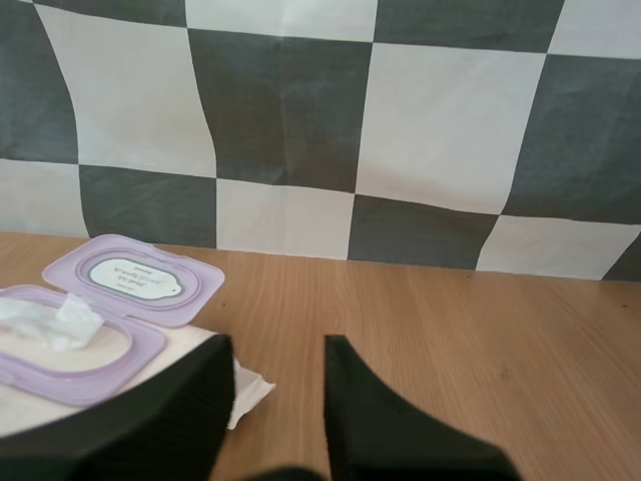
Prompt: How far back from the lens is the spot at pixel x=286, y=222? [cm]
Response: About 44.5 cm from the camera.

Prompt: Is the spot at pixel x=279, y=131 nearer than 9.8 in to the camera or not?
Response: no

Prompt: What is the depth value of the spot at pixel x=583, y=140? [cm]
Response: About 37.1 cm.

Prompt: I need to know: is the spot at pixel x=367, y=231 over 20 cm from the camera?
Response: yes

